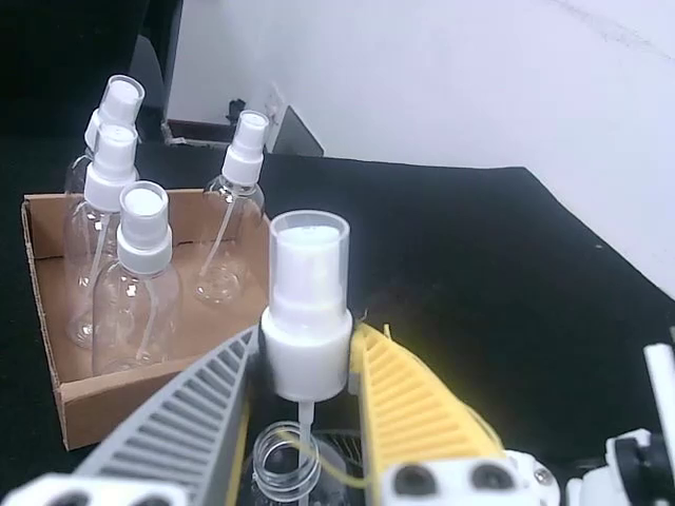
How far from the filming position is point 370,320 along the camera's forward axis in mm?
401

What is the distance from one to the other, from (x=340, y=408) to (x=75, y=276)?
0.187m

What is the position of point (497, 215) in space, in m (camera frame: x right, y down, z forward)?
(0.228, -0.042, 0.635)

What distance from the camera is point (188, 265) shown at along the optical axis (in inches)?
14.64

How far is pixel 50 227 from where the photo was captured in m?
0.318

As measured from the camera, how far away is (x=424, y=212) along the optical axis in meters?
0.574

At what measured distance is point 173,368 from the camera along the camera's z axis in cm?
25.5

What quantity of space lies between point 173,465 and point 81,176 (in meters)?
0.242

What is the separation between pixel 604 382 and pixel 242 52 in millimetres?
1556

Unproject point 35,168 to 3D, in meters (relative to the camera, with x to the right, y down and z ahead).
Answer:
(-0.245, -0.066, 0.405)

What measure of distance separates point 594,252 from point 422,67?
519mm

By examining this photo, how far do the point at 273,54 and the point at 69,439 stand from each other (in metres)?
1.464

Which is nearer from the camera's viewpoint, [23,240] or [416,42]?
[23,240]

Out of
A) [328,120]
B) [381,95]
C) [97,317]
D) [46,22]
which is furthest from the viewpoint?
[328,120]

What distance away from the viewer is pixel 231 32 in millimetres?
1627

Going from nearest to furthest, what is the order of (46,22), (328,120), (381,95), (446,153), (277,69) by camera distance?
(46,22) < (446,153) < (381,95) < (328,120) < (277,69)

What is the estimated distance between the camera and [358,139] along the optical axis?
119.0cm

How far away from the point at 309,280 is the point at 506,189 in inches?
26.22

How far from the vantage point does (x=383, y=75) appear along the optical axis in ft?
3.546

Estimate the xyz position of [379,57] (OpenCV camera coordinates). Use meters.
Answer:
(0.122, -0.429, 1.084)

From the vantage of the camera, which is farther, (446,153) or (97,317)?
(446,153)

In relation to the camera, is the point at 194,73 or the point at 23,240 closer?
the point at 23,240

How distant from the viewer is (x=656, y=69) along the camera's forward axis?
619mm
